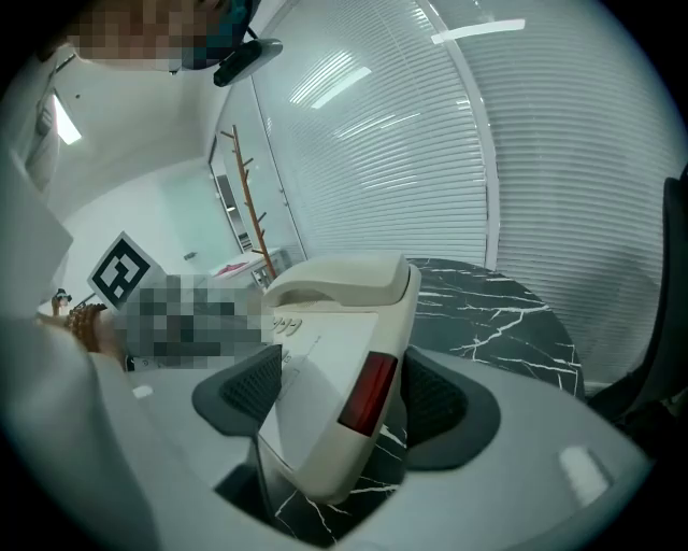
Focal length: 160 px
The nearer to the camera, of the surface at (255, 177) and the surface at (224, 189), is the surface at (255, 177).
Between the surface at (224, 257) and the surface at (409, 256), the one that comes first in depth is the surface at (409, 256).
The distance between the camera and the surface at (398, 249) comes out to 0.72 meters.
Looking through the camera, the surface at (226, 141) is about 1.31 meters away.
